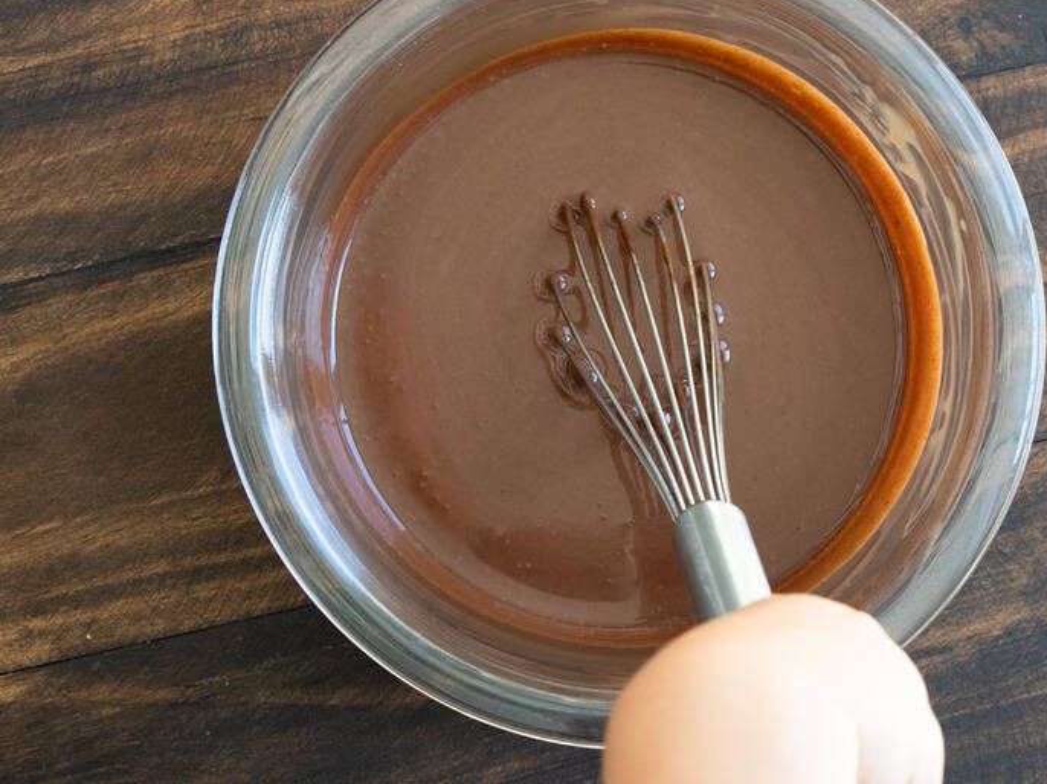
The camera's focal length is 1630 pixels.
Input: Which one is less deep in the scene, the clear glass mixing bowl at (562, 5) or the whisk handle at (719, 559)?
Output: the whisk handle
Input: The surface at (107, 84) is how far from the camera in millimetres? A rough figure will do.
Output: 452 mm
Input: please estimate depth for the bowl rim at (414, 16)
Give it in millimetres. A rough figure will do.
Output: 414 mm
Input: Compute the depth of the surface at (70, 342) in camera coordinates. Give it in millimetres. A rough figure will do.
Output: 448 mm
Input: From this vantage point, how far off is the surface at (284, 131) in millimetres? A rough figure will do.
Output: 410 mm
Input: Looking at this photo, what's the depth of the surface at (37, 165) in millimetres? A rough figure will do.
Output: 450 mm
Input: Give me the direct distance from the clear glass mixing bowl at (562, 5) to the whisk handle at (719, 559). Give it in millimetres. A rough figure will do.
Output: 160 mm
